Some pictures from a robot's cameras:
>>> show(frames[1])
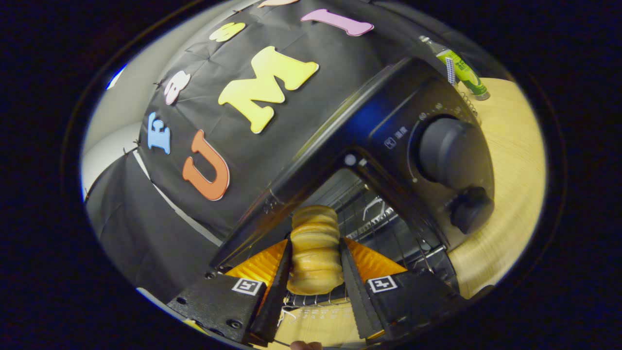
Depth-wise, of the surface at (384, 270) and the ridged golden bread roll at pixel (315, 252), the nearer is the surface at (384, 270).
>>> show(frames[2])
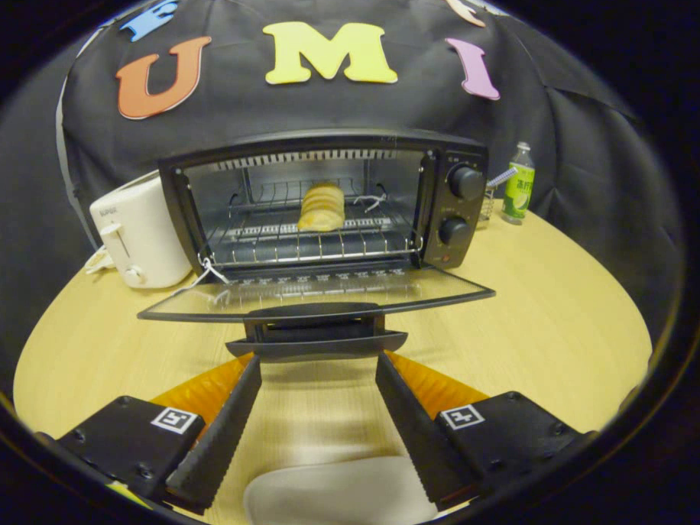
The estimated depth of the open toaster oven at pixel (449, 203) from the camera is 0.236 m.
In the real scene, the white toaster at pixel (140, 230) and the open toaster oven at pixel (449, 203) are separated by 0.338 m, point to point.
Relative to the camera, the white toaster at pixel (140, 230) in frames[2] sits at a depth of 0.208 m.
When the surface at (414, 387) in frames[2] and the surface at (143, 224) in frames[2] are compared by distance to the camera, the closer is the surface at (414, 387) in frames[2].
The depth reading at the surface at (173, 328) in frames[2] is 0.218 m.
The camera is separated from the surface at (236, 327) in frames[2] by 0.231 m.
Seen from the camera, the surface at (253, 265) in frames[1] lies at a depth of 0.092 m.
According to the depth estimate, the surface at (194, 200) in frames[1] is 0.658 m from the camera.
